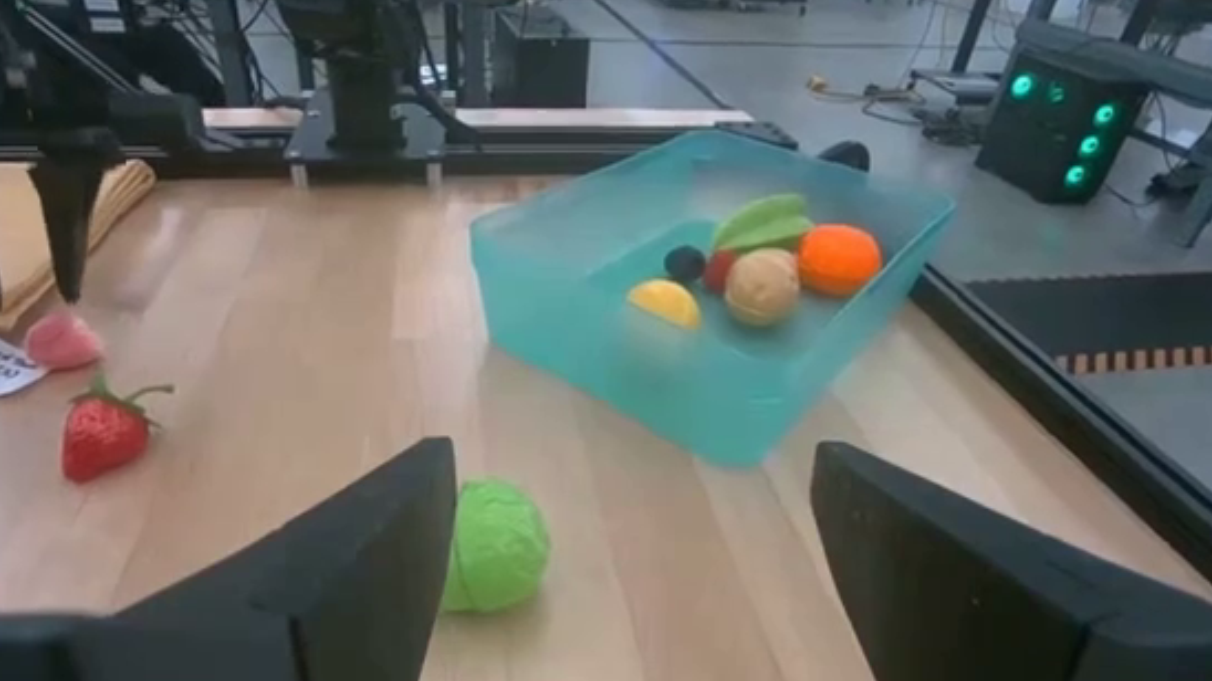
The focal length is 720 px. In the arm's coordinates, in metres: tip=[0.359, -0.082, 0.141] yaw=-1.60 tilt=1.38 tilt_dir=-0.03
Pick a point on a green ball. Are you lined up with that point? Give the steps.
Green ball: at (503, 531)
Spot straight below the gripper: below the picture
Gap right in the picture ≈ -0.028 m
Gap up in the picture ≈ 0.103 m
Picture right, in the arm's axes = (cos(yaw), sin(yaw)) = (cos(-1.60), sin(-1.60)) = (-0.029, -1.000)
Picture up, in the arm's axes = (-sin(yaw), cos(yaw)) = (1.000, -0.029)
Move = gap right × picture right + gap up × picture up = -0.028 × (-0.029, -1.000) + 0.103 × (1.000, -0.029) = (0.104, 0.025) m
New position = tip + move = (0.359, -0.082) + (0.104, 0.025) = (0.463, -0.057) m
Length of the move = √(0.104² + 0.025²) = 0.107 m
Lined up (within 0.02 m)? 0.107 ≥ 0.02, so no
